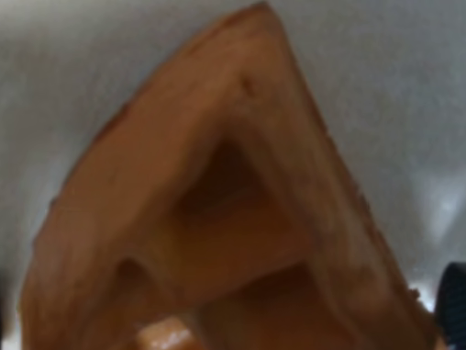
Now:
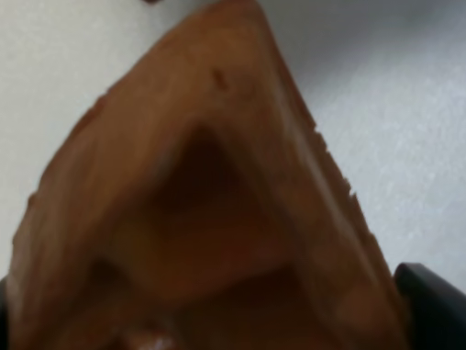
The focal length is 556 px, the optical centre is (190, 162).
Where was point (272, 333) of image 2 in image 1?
moved
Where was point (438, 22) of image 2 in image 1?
out of view
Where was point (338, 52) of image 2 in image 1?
out of view
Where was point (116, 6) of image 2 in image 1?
out of view
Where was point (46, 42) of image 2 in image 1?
out of view
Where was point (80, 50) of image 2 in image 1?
out of view
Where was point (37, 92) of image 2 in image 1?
out of view
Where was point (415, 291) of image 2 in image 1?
on the gripper
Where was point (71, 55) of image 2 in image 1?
out of view
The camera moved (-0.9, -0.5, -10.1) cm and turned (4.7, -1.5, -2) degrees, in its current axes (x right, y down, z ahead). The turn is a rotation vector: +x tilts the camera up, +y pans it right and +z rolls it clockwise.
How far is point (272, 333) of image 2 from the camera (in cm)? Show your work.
In image 1: it moved, so can't triangulate
Depth by eye: about 8.3 cm
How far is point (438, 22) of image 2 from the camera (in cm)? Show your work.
In image 1: out of view, so can't triangulate
Depth by eye: about 18.2 cm
